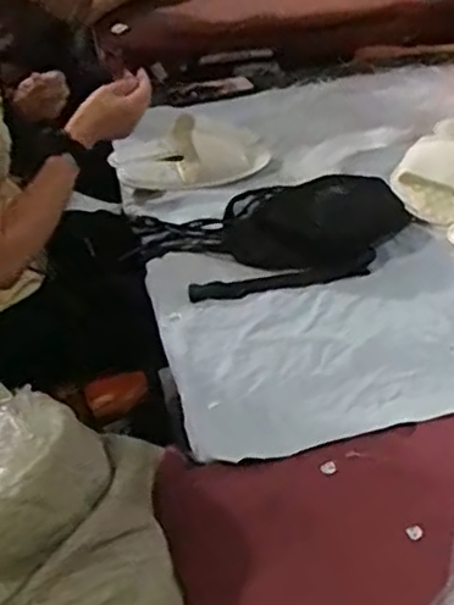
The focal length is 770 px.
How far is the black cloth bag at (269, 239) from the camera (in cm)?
98.5
